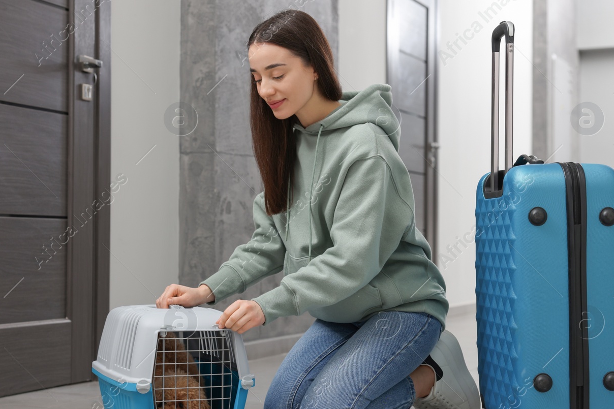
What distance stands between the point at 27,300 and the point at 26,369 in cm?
20

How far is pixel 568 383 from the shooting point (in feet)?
5.16

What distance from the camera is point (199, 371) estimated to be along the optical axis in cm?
174

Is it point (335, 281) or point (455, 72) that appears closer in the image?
point (335, 281)

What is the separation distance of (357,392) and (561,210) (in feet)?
1.82

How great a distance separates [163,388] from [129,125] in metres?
1.41

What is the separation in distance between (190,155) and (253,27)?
1.86ft

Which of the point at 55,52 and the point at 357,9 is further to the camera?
the point at 357,9

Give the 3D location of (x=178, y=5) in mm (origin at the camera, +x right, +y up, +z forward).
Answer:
(-480, 742, 3080)

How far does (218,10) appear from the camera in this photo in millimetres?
3012

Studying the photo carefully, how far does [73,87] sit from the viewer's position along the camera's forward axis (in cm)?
261

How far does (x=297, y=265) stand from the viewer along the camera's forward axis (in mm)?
1850

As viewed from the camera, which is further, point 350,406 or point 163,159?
point 163,159

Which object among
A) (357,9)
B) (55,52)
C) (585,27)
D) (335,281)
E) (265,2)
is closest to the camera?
(335,281)

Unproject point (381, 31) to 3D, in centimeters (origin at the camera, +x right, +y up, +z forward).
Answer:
(39, 91, 441)

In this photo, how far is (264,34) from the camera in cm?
178

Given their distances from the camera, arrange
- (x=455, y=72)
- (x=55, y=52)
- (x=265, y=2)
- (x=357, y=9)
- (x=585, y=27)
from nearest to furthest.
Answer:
(x=55, y=52)
(x=265, y=2)
(x=357, y=9)
(x=455, y=72)
(x=585, y=27)

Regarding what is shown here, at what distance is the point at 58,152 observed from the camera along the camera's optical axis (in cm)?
257

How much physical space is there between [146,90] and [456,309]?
2907mm

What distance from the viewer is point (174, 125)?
9.98ft

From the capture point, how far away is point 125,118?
2.83 meters

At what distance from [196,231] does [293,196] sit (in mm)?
1178

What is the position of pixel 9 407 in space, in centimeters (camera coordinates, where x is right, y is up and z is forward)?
(-80, -55, 219)
